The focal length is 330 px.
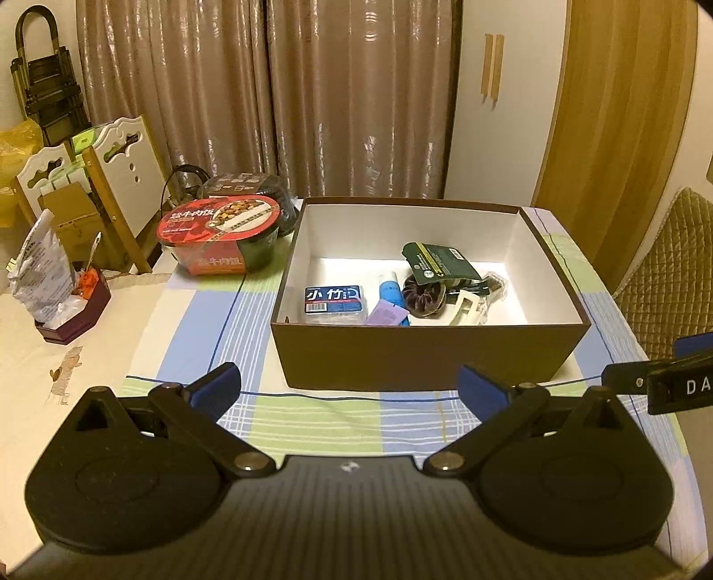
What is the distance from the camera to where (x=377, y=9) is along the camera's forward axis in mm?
1008

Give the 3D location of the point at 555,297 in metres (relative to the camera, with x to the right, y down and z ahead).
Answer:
(0.261, 0.016, 0.365)

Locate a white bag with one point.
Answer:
[52,286]

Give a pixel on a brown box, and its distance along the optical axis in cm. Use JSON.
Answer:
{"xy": [401, 357], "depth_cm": 32.1}

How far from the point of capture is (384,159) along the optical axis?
4.884 ft

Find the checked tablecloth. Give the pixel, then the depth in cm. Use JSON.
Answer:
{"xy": [320, 419], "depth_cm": 34.5}

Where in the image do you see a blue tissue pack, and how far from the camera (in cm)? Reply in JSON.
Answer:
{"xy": [333, 300], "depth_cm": 43.7}

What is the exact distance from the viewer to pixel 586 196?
0.68 metres

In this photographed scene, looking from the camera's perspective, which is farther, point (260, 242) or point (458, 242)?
point (458, 242)

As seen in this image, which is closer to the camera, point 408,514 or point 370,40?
point 408,514

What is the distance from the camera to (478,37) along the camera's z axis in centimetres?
86.6

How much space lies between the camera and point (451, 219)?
1.583 ft

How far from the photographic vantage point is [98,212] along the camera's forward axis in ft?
2.70

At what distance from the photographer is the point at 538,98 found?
612mm

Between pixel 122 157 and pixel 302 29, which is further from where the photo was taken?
pixel 302 29

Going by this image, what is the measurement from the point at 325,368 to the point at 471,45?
1249mm

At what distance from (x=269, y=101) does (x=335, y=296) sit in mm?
1221

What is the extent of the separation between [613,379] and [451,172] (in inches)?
55.45

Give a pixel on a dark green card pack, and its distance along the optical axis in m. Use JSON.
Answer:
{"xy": [439, 263], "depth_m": 0.463}

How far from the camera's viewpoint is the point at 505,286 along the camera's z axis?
487 millimetres

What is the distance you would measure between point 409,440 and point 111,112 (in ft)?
6.41

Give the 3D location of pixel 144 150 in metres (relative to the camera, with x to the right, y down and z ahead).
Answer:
(-0.757, -0.495, 0.982)

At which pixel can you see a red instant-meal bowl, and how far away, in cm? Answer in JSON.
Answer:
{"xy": [223, 234], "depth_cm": 44.7}
